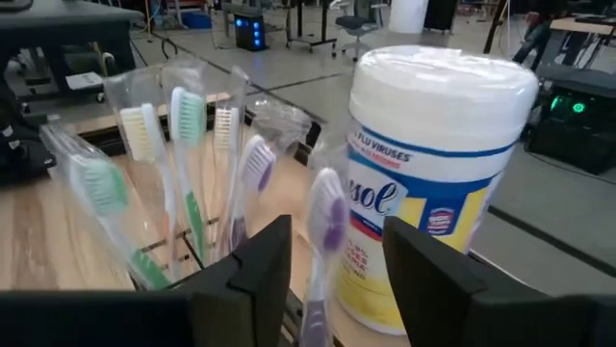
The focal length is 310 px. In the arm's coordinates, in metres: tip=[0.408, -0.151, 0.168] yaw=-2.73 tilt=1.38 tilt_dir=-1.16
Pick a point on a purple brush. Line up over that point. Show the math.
Purple brush: at (327, 217)
Going straight down, the gripper lands at: (330, 334)
Gap right in the picture ≈ -0.003 m
Gap up in the picture ≈ 0.006 m
Picture right, in the arm's axes = (cos(yaw), sin(yaw)) = (cos(-2.73), sin(-2.73)) = (-0.916, -0.400)
Picture up, in the arm's axes = (-sin(yaw), cos(yaw)) = (0.400, -0.916)
Move = gap right × picture right + gap up × picture up = -0.003 × (-0.916, -0.400) + 0.006 × (0.400, -0.916) = (0.005, -0.004) m
Goal = tip + move = (0.408, -0.151) + (0.005, -0.004) = (0.413, -0.155) m
Length of the move = √(0.005² + (-0.004)²) = 0.006 m
Lined up before the move (within 0.02 m)? 0.006 < 0.02, so yes
